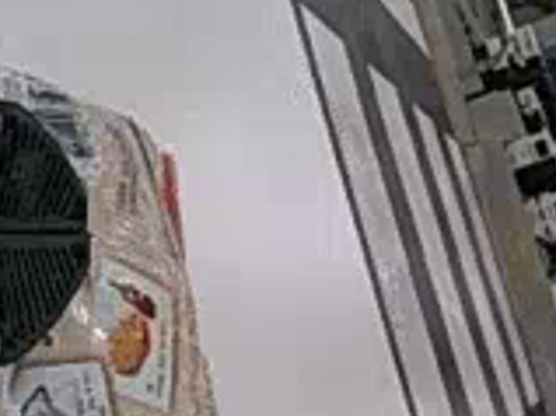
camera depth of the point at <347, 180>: 130.0 in
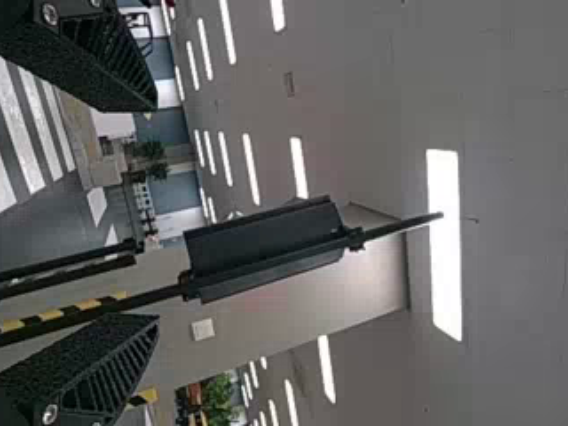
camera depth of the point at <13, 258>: 115.1 in
